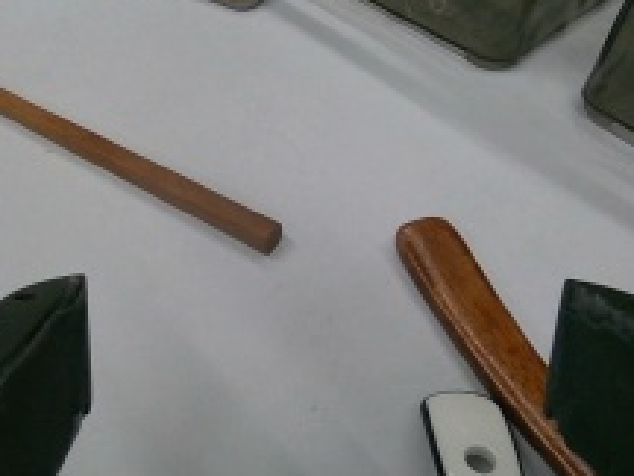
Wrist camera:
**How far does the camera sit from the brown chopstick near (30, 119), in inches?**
7.7

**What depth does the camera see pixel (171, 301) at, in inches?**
6.2

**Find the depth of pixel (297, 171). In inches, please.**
7.4

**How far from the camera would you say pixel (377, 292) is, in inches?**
6.4

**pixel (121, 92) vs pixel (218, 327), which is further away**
pixel (121, 92)

